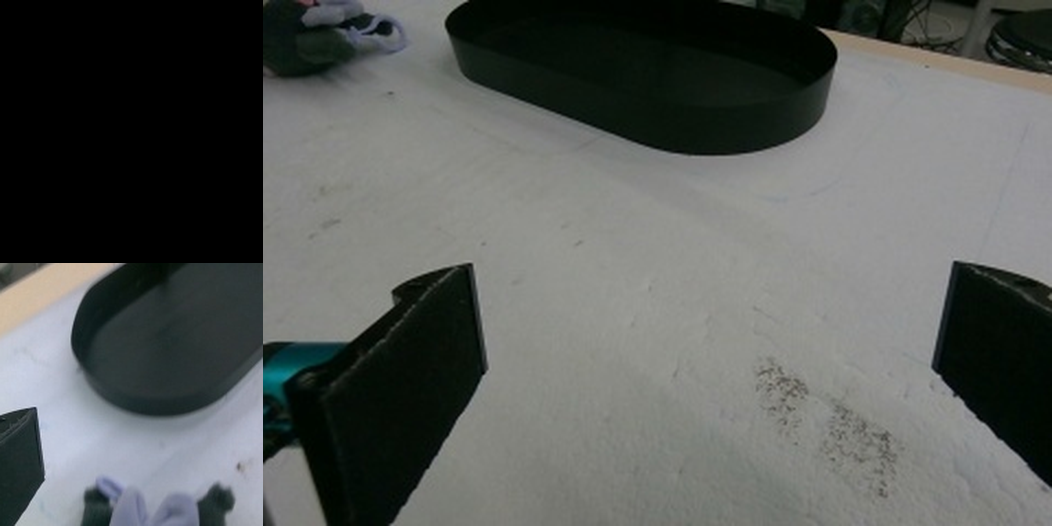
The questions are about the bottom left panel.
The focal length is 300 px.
What is the direct line distance between the point at column 252, row 431 and the tray at column 208, row 328?
A. 17.2 cm B. 10.9 cm C. 27.1 cm
B
Can you tell how far the tray at column 208, row 328 is from the camera?
A. 58.4 cm B. 27.7 cm C. 13.2 cm D. 6.3 cm
B
Give me the range from the camera to the point at column 123, row 288.
A. 30.2 cm B. 18.6 cm C. 11.4 cm D. 7.0 cm
A
Depth of the point at column 62, row 346 minus depth of the point at column 161, row 508?
A. 13.1 cm B. 32.1 cm C. 20.5 cm
A
How far is the point at column 62, row 346 to the point at column 244, row 511?
A. 14.4 cm B. 20.7 cm
B
I want to know how far the point at column 193, row 311 is from the point at column 109, row 352.
A. 5.8 cm B. 3.7 cm C. 9.2 cm D. 14.5 cm
C
quick q: the point at column 252, row 431 farther from cam than the point at column 244, row 511?
A. Yes B. No
A
